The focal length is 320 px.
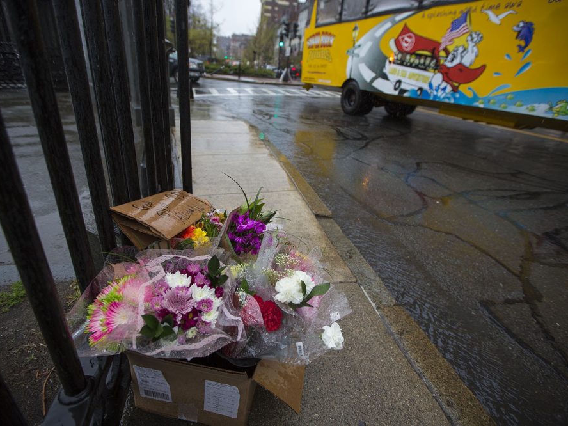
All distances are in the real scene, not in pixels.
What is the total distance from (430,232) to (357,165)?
2316 millimetres

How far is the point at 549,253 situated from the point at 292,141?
4827 millimetres

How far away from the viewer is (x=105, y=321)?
109 centimetres

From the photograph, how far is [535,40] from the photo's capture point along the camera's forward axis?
5816mm

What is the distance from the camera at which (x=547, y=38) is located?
566cm

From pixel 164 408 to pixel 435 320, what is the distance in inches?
73.1

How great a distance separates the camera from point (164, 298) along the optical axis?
3.77ft

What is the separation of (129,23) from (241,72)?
2809 cm

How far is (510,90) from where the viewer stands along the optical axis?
20.9 ft

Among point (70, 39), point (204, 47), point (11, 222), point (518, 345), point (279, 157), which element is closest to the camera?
point (11, 222)

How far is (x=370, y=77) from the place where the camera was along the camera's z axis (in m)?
9.49

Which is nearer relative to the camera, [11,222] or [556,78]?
[11,222]

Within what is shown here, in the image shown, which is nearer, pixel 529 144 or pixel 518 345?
pixel 518 345

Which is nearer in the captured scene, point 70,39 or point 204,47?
point 70,39

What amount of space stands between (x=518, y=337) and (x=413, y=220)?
1.73m

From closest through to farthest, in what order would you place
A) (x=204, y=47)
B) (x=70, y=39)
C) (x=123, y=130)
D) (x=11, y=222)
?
1. (x=11, y=222)
2. (x=70, y=39)
3. (x=123, y=130)
4. (x=204, y=47)

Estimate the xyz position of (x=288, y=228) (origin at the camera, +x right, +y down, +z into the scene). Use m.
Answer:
(0.04, 0.15, 3.08)

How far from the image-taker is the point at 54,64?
828cm

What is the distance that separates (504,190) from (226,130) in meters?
5.22

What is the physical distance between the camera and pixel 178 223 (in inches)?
61.7

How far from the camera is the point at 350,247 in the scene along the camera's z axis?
300 cm

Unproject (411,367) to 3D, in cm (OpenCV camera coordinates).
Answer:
(70, 85, 175)

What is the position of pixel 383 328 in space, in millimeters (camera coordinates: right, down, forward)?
(629, 730, 2012)
